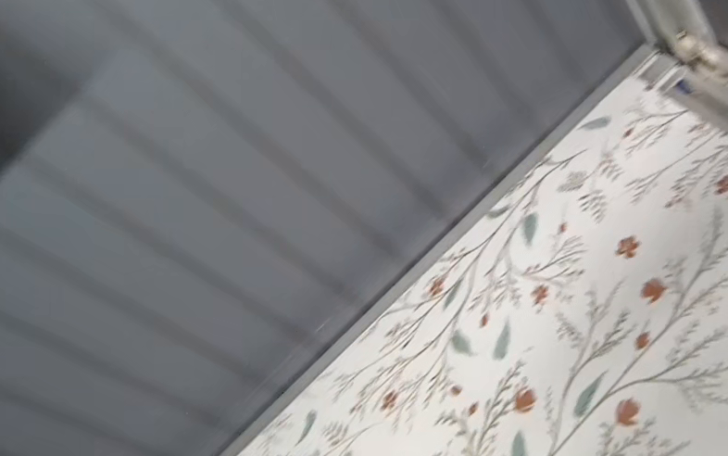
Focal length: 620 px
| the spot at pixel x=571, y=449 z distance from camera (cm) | 35 |
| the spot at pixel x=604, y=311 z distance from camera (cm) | 38 |
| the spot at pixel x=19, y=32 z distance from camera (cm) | 45 |
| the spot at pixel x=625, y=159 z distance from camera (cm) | 44 |
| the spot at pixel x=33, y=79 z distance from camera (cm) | 46 |
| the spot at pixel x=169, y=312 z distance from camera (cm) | 57 |
